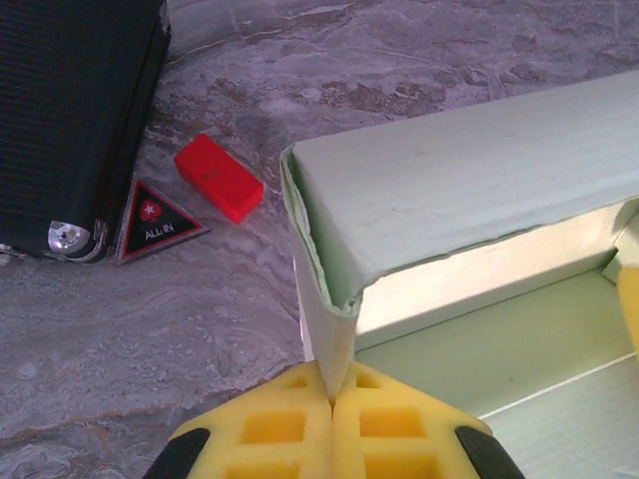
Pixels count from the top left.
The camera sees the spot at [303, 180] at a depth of 7.7 centimeters.
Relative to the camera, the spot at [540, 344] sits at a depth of 15.6 centimeters.
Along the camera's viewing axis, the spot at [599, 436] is 14.4 centimeters out.
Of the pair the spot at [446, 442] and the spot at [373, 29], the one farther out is the spot at [373, 29].
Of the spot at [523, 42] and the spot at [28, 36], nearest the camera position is the spot at [28, 36].
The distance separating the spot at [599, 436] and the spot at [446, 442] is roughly 12.8 centimeters.
